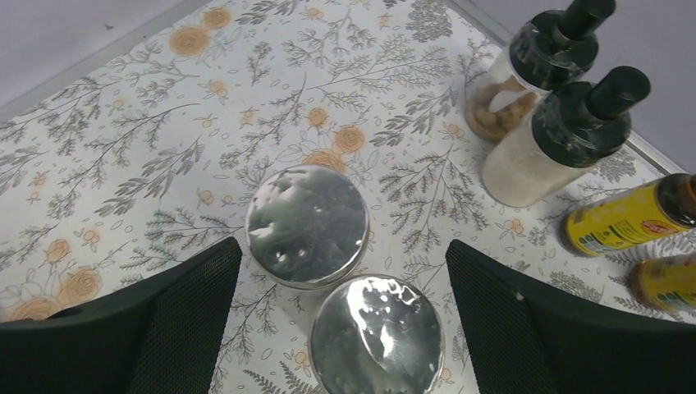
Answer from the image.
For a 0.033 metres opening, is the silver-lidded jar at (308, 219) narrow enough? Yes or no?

No

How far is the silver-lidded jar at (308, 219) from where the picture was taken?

0.16 metres

